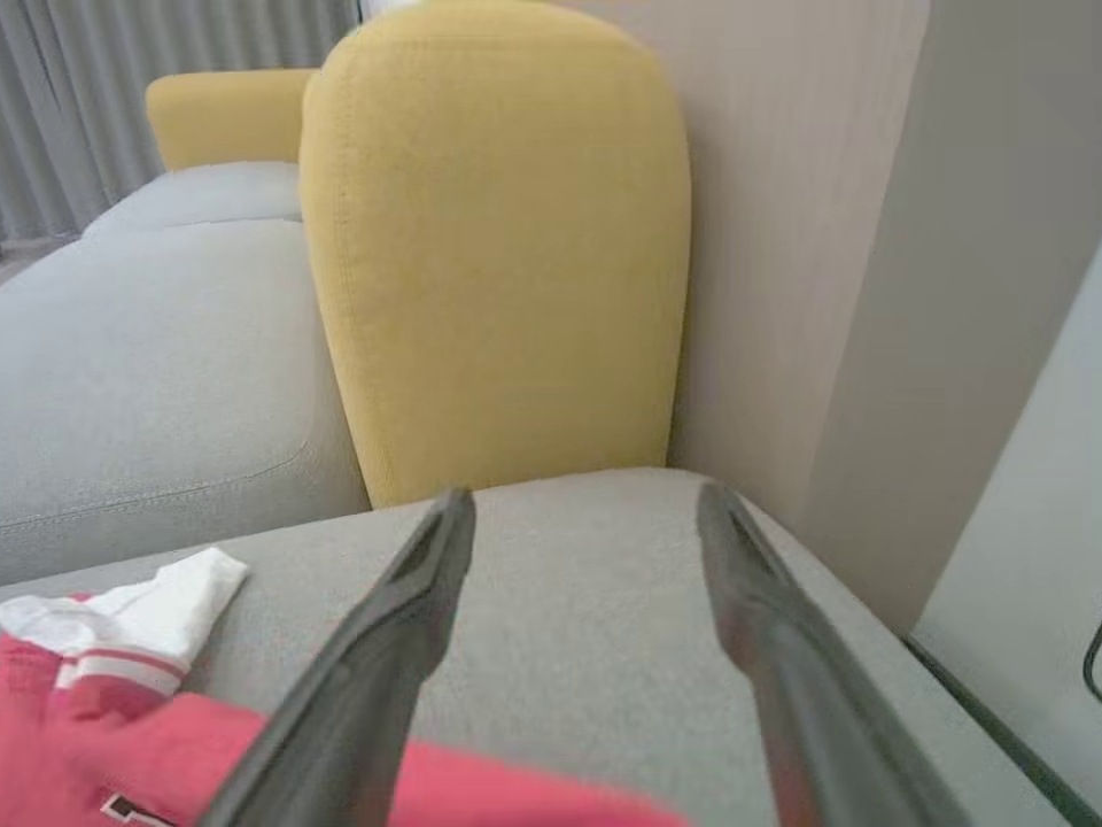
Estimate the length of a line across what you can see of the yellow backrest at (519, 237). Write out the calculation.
Physical size ~ 29.7 cm
Endpoints: (313, 268), (689, 213)
Apparent size = sqrt((689 - 313)**2 + (268 - 213)**2) = 380 px
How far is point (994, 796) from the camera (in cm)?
24.3
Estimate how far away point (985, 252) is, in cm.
38.9
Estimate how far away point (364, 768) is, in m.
0.064
